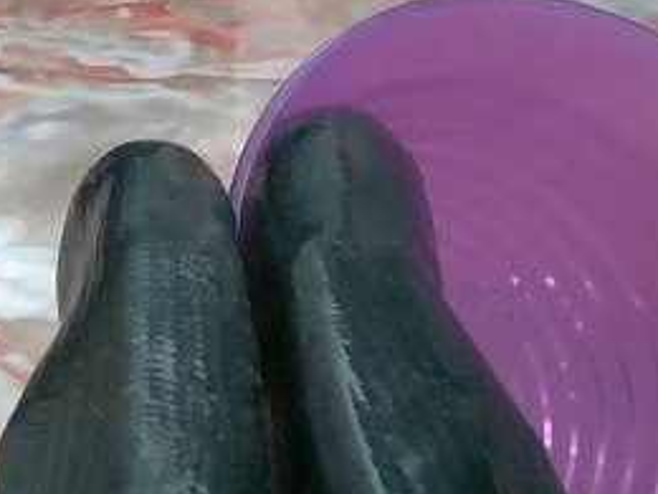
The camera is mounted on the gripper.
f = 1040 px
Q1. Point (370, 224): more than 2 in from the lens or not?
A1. yes

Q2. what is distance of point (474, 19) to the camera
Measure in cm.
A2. Looks like 13.1 cm.

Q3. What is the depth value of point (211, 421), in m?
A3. Looks like 0.064 m.

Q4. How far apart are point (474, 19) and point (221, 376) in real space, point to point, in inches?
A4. Just about 3.1 in.

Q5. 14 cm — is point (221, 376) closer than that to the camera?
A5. yes

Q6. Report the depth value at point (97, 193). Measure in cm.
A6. Roughly 9.8 cm from the viewpoint.

